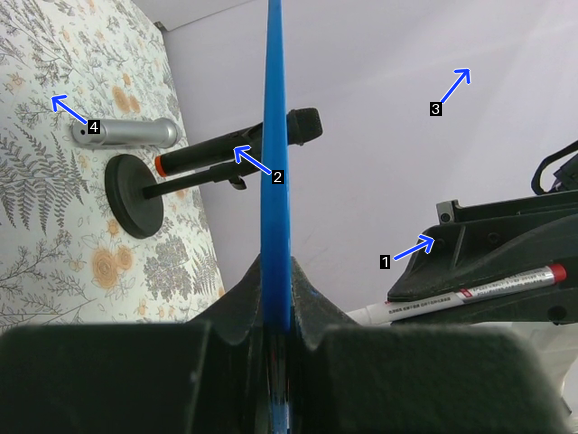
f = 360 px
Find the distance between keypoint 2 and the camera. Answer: 479 mm
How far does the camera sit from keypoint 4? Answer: 371 mm
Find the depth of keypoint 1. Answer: 217 mm
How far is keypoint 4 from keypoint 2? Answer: 213 mm
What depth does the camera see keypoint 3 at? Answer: 730 mm
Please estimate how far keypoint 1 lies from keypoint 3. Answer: 676 mm
